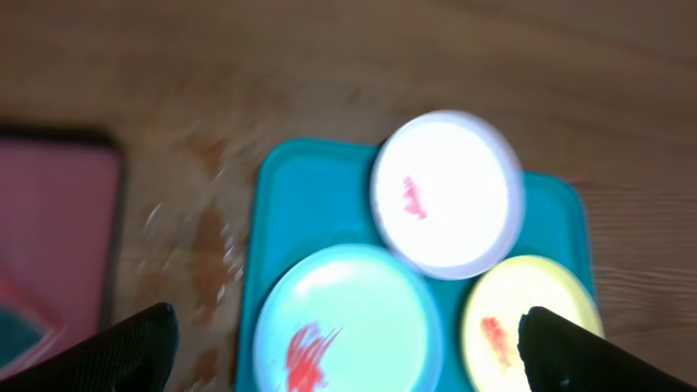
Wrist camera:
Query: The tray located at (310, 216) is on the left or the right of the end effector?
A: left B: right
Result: A: left
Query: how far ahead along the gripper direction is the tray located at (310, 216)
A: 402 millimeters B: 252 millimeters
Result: B: 252 millimeters
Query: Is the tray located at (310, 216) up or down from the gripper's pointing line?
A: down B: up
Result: A: down
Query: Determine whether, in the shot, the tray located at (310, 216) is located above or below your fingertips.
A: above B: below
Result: A: above
